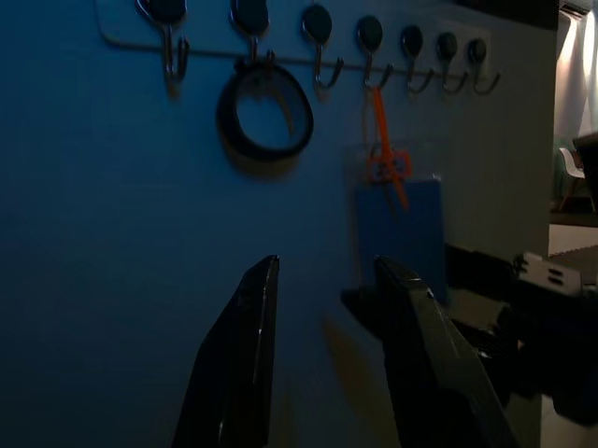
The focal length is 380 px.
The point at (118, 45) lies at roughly 14.8 cm from the camera.
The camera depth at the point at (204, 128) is 17.3 cm.
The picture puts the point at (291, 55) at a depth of 19.5 cm.
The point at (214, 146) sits 17.7 cm from the camera.
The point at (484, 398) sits 6.6 cm from the camera.
